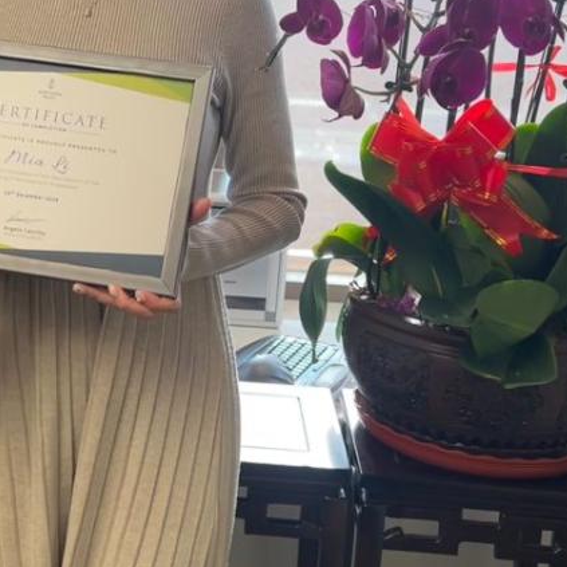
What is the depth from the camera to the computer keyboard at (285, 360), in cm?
177.5
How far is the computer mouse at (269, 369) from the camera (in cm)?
167.1
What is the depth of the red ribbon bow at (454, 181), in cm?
113.9
